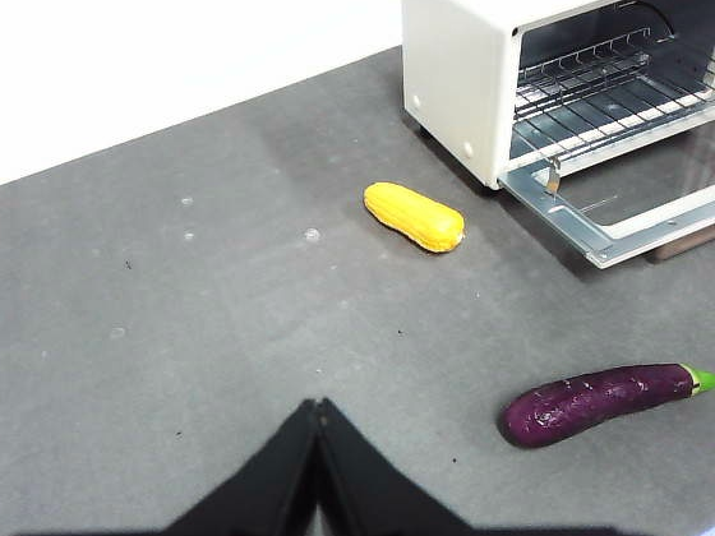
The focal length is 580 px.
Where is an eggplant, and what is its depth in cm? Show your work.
Position in the image: (602, 402)
Edges: (499, 431), (689, 366)
Apparent size = √((689 - 499)² + (431 - 366)²) = 201 px
Actual size ≈ 15.0 cm
Depth = focal length · actual size / apparent size = 580 · 15.0 / 201 = 43.3 cm
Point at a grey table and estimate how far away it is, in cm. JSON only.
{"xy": [153, 324], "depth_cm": 58.9}
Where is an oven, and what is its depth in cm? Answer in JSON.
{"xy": [473, 69], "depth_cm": 55.7}
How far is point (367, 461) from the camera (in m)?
0.098
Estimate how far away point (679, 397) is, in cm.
43.8
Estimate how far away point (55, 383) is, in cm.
55.4
